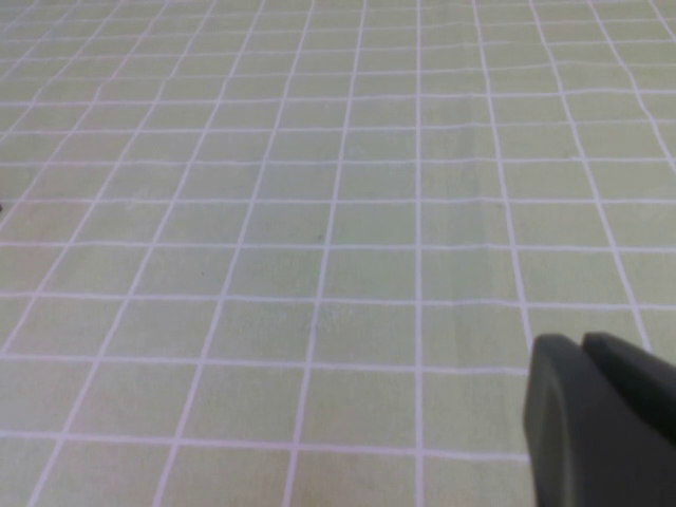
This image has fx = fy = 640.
Depth to the point at [262, 123], please. (Unit: cm) Format: JSON -> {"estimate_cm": 44.8}
I need to know if the point at [87, 408] is closer than 39cm to the camera. Format: JSON -> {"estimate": true}
From this vantage point, how far off is the point at [425, 107]? (Unit: cm) Format: JSON -> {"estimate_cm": 44.9}
how far between the point at [425, 107] and the point at [151, 136]
(Unit: cm) Format: JSON -> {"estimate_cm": 19.1}
Looking at this photo, what's the depth of the point at [151, 136]? (Unit: cm) Format: JSON -> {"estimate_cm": 44.4}
